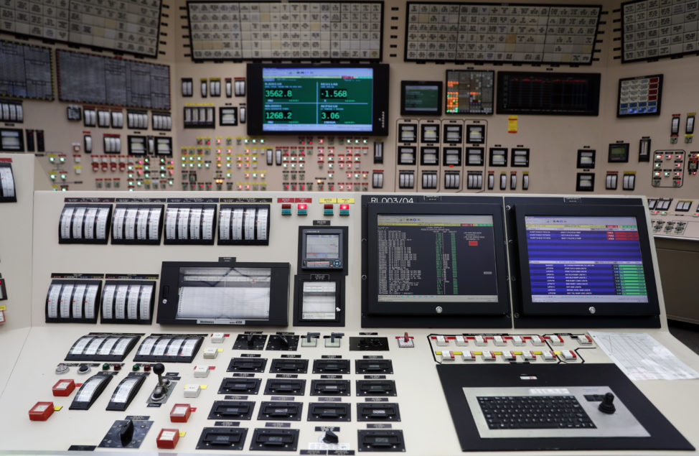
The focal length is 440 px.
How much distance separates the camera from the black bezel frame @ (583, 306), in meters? 1.39 meters
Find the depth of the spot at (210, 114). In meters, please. 3.34 meters
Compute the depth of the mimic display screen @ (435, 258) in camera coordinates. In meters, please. 1.41 meters
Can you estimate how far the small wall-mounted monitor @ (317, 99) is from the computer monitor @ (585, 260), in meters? 2.38 meters
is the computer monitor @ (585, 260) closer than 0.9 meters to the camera No
